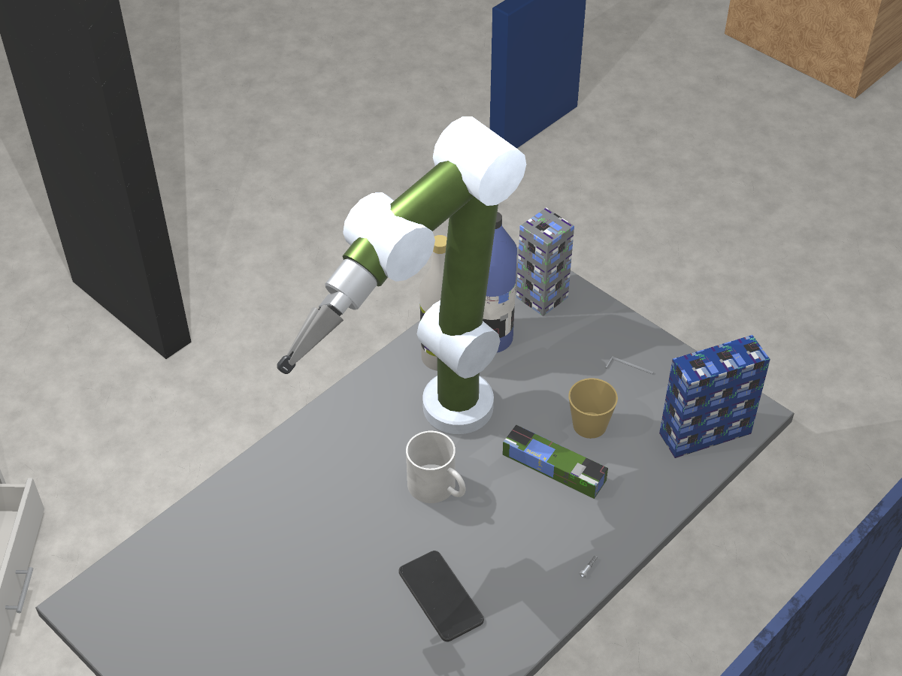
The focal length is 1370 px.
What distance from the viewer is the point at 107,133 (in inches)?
116.73

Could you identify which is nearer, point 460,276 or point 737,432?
point 460,276

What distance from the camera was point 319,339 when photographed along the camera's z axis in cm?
206.2

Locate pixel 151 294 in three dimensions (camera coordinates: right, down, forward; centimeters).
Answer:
(-72.6, -10.7, 331.3)

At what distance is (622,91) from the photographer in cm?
423.9

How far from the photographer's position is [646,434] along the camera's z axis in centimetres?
246.8

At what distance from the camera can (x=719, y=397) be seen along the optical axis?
2345mm

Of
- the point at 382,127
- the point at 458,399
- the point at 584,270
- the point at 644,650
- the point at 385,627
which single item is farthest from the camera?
the point at 382,127

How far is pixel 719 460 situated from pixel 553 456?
301mm

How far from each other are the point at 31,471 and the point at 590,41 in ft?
7.387

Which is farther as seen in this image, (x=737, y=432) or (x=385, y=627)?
(x=737, y=432)

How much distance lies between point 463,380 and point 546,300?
325 mm

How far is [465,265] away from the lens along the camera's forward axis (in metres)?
2.209

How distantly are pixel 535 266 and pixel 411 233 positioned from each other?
559mm

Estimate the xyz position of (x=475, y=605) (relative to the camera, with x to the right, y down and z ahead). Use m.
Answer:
(0.040, 0.435, 2.220)

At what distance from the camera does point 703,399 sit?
233.0cm

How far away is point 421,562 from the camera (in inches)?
89.58
